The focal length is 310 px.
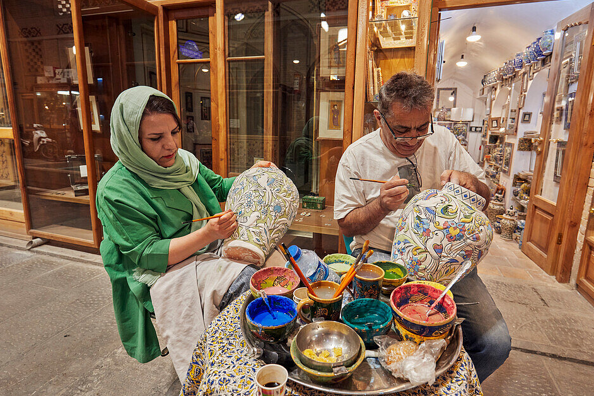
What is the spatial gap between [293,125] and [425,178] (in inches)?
57.7

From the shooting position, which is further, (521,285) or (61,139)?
(61,139)

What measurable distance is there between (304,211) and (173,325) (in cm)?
163

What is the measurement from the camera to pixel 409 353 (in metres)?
0.80

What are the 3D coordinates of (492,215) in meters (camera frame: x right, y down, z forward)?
(3.11, 0.28, 4.84)

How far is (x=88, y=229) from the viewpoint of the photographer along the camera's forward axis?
375cm

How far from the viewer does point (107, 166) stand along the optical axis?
356 centimetres

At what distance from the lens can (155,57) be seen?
11.8ft

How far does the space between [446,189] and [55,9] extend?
4059mm

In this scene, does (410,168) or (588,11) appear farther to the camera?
(588,11)

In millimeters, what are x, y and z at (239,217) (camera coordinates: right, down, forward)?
(-272, 89, 1494)

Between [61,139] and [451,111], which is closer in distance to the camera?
[61,139]

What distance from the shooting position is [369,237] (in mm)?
1725

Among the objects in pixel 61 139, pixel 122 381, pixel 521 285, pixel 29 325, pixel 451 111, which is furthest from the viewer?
pixel 451 111

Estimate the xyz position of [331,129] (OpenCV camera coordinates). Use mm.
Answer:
(308, -597, 2654)

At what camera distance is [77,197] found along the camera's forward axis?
3602 millimetres

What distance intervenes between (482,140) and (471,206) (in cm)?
770

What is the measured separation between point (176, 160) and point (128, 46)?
9.45ft

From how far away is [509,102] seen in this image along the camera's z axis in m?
5.43

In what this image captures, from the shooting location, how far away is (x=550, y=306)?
106 inches

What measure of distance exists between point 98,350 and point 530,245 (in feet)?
14.7

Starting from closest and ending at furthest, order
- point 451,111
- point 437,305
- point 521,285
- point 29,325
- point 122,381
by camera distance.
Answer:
point 437,305 → point 122,381 → point 29,325 → point 521,285 → point 451,111

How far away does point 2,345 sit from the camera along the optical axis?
221 cm
